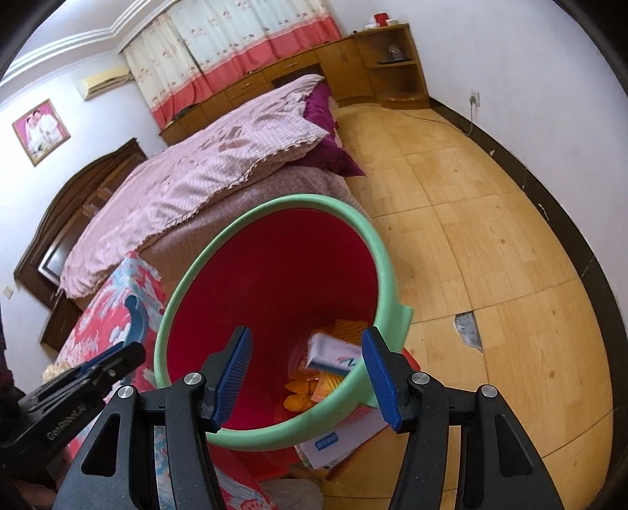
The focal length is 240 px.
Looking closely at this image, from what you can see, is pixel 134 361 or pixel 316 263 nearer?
pixel 134 361

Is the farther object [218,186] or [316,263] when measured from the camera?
[218,186]

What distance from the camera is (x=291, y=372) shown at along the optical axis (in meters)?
0.383

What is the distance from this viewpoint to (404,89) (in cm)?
165.2

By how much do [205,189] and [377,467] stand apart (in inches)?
33.30

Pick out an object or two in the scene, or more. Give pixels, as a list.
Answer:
- white medicine box (334, 351)

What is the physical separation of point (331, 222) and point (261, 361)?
247 mm

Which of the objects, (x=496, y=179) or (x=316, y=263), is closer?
(x=316, y=263)

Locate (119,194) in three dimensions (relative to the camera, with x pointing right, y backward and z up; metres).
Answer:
(-1.651, -1.565, 0.644)

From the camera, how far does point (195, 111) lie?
232.6 centimetres

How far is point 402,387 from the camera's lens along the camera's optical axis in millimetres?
69

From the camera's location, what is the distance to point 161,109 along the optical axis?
2.323m

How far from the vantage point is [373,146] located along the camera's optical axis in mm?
1386

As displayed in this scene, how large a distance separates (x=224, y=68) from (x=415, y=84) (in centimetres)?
224.3

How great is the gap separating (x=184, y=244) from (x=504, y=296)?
979 mm

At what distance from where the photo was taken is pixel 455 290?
65.1 cm

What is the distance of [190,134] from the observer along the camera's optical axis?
254.2 cm

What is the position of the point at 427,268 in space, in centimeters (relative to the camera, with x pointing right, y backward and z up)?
(39.5, -74.1, 0.2)
